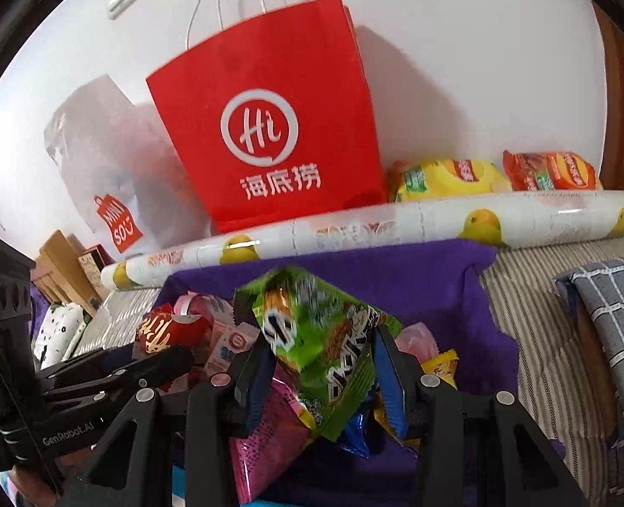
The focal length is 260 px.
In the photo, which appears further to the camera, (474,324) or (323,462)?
(474,324)

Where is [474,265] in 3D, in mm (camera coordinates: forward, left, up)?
(183, -133, -9)

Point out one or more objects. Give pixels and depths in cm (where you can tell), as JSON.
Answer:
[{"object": "grey checked cushion", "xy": [617, 336]}, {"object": "green snack bag", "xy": [320, 336], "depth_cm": 10.4}, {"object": "red packet", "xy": [168, 327], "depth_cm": 14.5}]

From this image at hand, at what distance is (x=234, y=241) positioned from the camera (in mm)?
273

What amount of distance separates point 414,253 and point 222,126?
0.758 ft

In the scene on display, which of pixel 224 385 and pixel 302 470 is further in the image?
pixel 302 470

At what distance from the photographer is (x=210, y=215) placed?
13.03 inches

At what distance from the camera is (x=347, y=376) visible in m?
0.11

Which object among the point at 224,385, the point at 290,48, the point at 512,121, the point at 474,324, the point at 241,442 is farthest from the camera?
the point at 512,121

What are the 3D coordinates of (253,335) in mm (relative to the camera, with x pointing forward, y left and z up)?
(202, 48, -66)

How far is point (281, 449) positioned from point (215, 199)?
28.6 cm

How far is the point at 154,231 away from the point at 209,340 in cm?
22.5

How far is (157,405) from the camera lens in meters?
0.06

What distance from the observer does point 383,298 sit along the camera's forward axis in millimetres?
224

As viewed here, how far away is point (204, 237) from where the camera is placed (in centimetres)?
36.4

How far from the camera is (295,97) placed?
21.2 centimetres

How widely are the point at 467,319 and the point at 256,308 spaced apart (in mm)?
153

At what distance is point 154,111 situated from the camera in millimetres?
306
